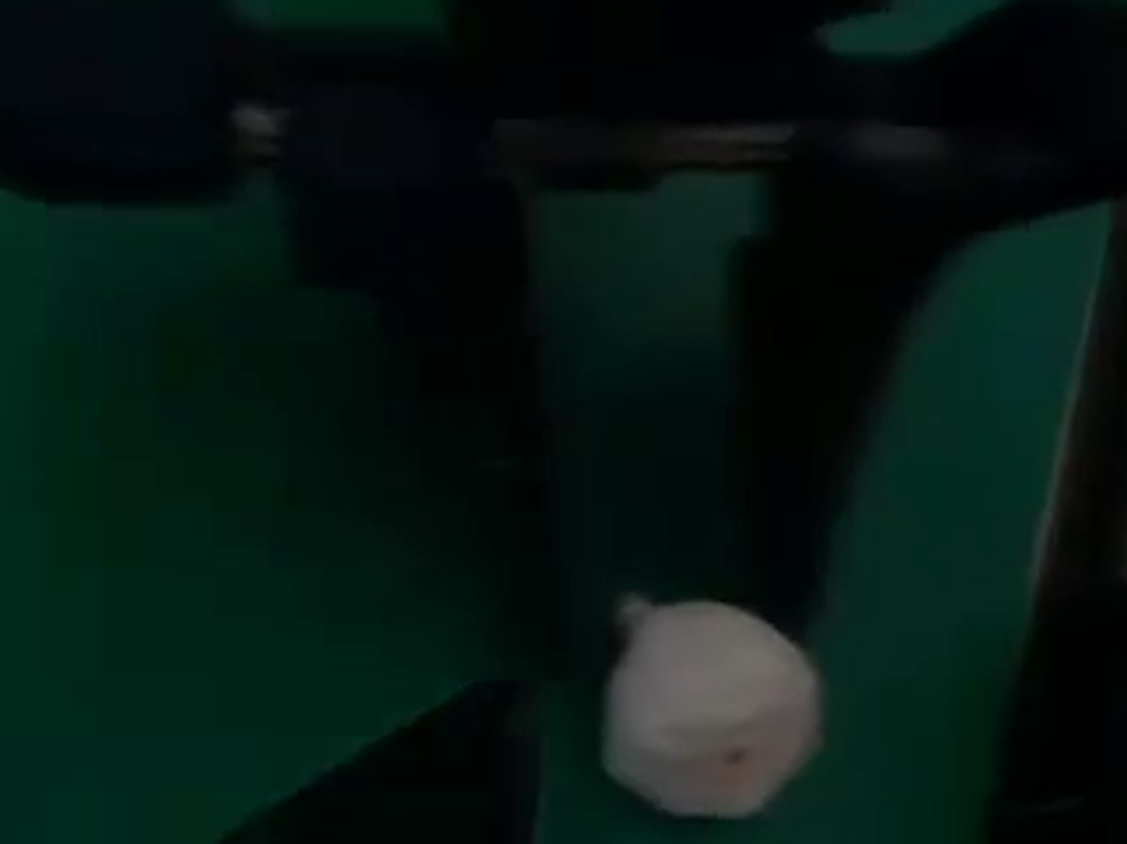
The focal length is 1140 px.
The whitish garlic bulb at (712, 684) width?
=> 1.4 inches
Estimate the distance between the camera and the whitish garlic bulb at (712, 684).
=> 7.1 inches
